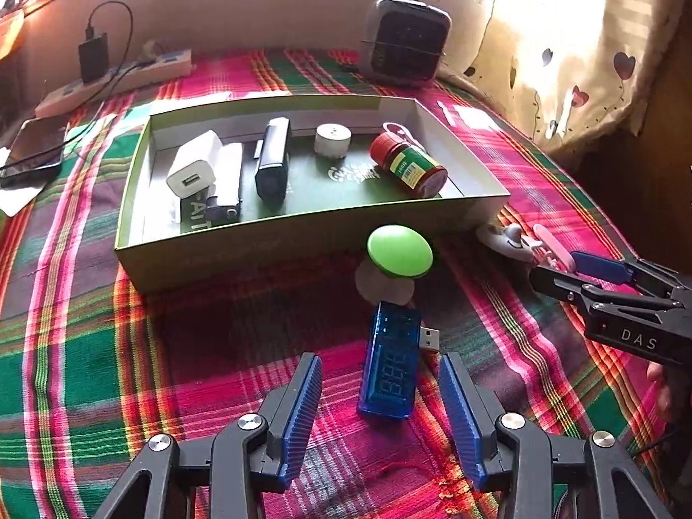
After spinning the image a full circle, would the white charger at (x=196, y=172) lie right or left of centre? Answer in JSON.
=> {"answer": "left"}
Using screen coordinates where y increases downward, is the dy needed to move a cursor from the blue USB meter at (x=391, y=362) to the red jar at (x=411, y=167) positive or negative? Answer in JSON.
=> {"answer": "negative"}
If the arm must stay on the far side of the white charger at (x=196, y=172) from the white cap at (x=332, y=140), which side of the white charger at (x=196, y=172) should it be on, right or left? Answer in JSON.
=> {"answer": "left"}
